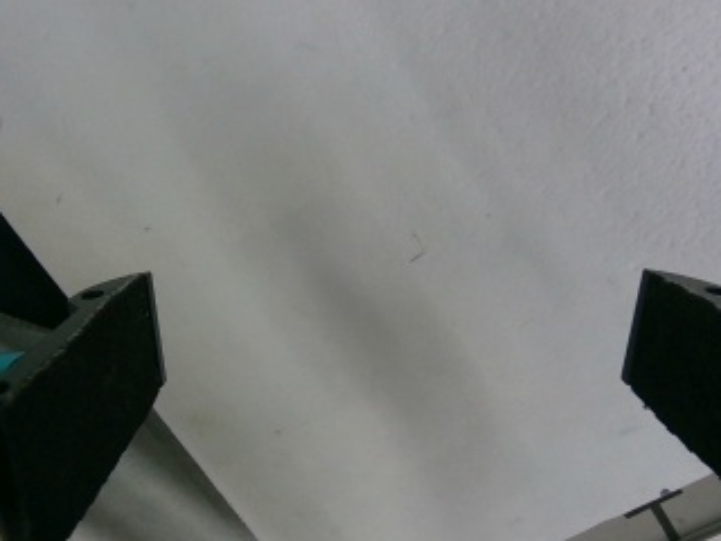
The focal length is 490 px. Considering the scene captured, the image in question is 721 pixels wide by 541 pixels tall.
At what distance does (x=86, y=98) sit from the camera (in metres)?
0.138

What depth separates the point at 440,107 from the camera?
0.443 feet

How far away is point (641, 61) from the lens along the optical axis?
131 millimetres

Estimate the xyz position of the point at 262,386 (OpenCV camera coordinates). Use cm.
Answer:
(-3.1, 3.7, 15.4)

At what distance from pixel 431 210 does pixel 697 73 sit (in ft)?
0.252

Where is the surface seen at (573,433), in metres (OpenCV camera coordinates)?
(0.065, 0.050, 0.152)

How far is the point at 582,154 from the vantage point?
0.136m

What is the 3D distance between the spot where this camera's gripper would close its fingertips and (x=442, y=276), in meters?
0.038

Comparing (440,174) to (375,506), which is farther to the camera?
(375,506)

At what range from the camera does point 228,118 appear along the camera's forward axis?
138 millimetres

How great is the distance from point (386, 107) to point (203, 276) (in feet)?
0.240

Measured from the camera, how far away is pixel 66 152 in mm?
141

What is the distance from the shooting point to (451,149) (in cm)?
13.7

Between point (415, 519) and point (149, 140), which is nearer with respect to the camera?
point (149, 140)

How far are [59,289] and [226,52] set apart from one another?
0.303ft

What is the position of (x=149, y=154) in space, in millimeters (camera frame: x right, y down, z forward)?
(-62, -34, 141)

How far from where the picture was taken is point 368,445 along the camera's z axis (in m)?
0.156

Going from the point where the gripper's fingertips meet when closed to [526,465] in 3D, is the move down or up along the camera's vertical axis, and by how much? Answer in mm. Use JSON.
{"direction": "down", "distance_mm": 55}

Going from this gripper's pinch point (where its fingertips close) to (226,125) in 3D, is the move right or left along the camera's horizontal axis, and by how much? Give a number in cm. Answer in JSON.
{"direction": "left", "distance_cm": 4.2}

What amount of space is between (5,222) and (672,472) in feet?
0.727

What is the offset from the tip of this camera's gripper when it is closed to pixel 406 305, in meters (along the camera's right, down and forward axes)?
(0.010, 0.004, 0.034)

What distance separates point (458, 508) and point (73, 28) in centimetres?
18.6

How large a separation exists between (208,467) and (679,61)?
183 millimetres

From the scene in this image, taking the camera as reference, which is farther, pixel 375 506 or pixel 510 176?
pixel 375 506

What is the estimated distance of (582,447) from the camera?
0.153m
